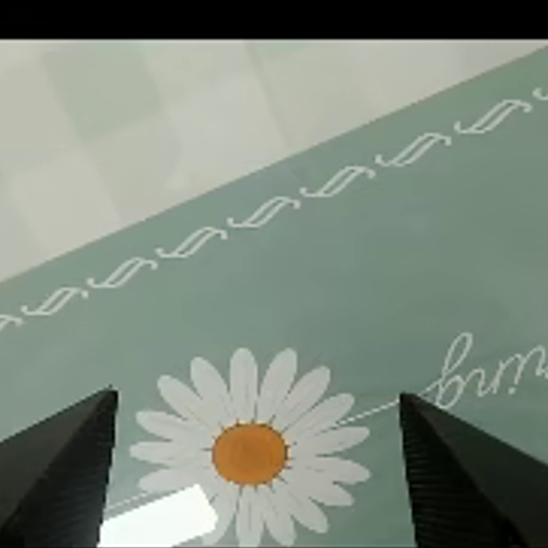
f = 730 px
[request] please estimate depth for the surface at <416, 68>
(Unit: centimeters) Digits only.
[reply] 30.5
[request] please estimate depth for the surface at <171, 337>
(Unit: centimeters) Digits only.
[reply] 34.2
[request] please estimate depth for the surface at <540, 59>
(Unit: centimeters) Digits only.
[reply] 30.5
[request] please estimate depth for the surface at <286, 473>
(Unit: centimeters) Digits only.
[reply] 36.9
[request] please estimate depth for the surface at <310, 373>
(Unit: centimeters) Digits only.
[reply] 35.0
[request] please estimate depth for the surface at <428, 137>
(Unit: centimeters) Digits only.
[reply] 31.4
